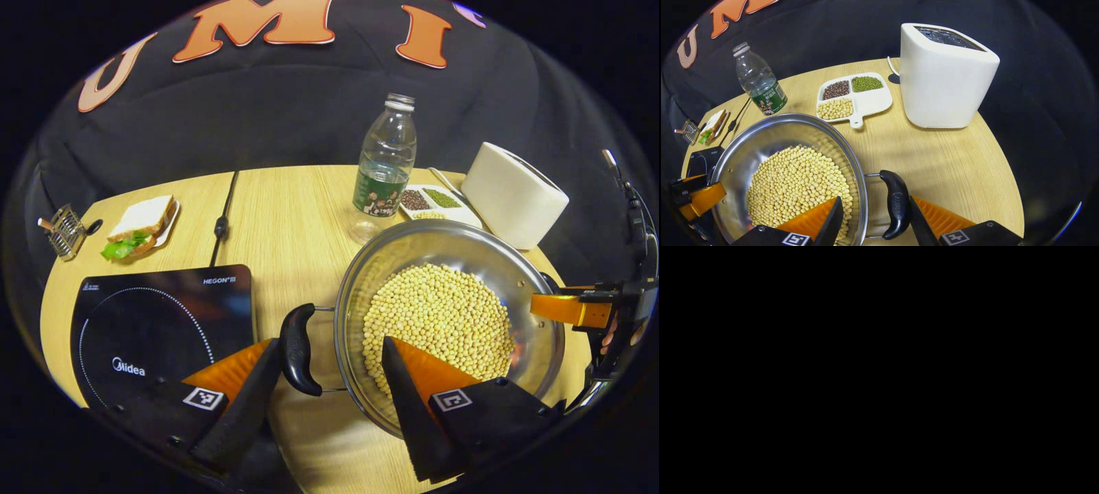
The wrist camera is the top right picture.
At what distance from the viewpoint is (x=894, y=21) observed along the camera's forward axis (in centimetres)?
40.7

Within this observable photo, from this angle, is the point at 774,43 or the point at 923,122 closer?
the point at 923,122

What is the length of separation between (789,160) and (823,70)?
0.363 metres

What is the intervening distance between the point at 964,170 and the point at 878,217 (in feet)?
0.464

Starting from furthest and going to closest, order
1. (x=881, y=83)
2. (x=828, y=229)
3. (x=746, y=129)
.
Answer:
(x=881, y=83) > (x=746, y=129) > (x=828, y=229)

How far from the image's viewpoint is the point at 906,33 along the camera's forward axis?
0.665 feet

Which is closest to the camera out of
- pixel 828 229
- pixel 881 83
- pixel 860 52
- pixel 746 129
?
pixel 828 229

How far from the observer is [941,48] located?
0.464 ft

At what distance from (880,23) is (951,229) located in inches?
22.37

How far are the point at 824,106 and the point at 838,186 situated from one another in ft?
0.574

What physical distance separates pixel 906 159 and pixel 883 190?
0.061 meters

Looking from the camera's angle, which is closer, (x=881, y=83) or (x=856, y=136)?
(x=856, y=136)

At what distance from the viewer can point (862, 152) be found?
0.733ft

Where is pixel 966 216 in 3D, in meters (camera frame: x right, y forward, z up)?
(0.116, 0.140, -0.133)

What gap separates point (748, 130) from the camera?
0.595 ft

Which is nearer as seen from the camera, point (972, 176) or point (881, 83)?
point (972, 176)

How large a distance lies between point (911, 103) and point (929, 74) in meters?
0.068

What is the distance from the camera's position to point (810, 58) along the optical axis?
46.5 cm

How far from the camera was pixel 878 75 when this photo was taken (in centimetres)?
36.0

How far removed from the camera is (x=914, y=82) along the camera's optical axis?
0.195m

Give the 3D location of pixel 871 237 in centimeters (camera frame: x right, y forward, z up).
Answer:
(-0.7, 13.0, -15.0)

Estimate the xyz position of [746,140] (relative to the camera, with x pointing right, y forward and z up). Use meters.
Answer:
(-0.223, 0.181, -0.028)

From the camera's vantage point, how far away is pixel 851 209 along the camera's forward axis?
14.6 cm
